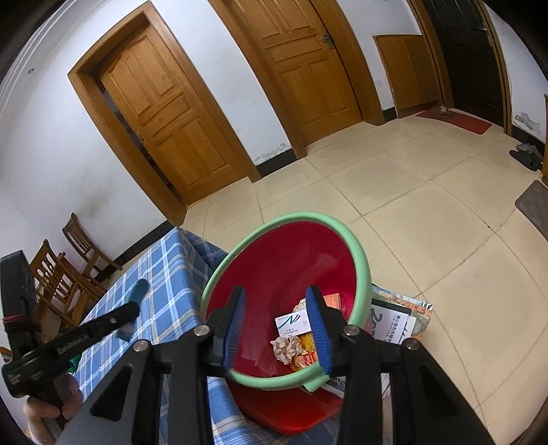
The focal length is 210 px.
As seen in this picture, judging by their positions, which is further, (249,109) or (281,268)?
(249,109)

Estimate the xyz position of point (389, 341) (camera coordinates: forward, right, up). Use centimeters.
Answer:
(34.1, 23.0, -20.7)

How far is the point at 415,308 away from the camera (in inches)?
14.09

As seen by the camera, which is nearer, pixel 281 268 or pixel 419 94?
pixel 281 268

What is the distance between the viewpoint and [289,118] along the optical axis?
153.4cm

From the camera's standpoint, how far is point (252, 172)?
69.50 inches

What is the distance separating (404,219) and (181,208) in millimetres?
1983

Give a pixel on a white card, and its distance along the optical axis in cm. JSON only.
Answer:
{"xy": [291, 321], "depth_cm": 41.3}

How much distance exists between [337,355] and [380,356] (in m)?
0.017

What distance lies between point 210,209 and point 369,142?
1509 millimetres

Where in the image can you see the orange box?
(331,300)

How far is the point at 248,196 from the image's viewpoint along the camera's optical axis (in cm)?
167.3

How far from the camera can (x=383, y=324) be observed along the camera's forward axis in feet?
1.203

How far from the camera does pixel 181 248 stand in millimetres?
396

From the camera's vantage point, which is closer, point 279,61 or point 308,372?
point 308,372

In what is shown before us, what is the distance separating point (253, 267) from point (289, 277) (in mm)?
82

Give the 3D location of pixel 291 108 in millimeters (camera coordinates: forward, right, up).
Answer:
(1654, 151, 1177)

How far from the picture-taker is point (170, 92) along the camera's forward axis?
4.479ft

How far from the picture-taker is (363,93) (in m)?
1.533
